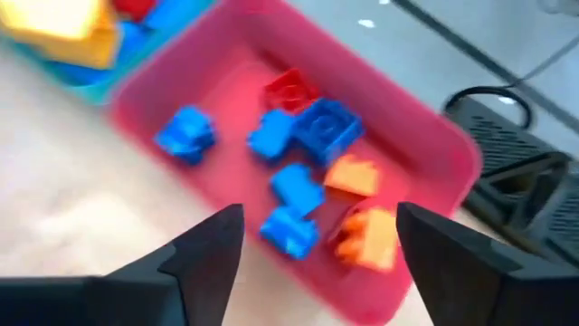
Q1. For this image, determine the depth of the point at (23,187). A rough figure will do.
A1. 20 centimetres

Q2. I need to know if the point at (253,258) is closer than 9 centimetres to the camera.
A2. no

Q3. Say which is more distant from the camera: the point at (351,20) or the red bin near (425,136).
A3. the point at (351,20)

